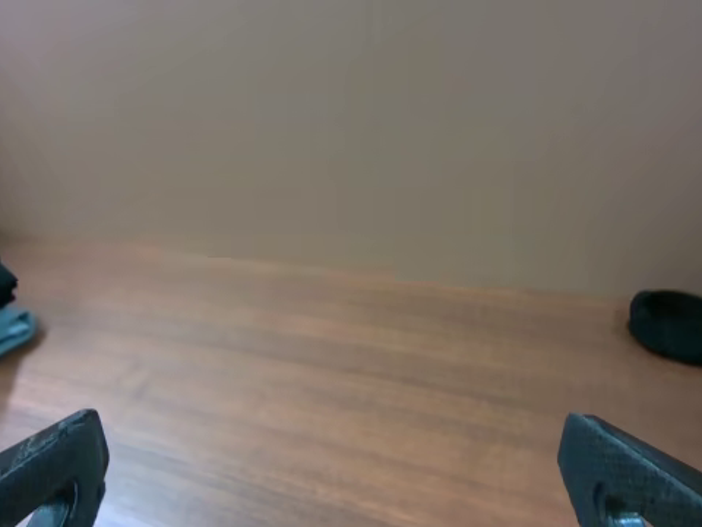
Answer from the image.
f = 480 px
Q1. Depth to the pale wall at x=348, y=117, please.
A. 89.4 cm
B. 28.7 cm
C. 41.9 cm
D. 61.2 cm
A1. D.

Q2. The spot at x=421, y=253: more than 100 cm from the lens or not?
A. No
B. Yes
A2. A.

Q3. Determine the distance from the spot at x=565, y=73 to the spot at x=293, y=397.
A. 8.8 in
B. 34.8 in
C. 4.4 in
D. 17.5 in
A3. D.

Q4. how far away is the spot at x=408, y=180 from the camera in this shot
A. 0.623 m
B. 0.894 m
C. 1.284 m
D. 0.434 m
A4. A.

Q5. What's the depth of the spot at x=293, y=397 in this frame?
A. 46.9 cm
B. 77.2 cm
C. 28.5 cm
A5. A.

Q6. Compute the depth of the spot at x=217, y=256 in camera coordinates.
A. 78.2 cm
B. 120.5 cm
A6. A.

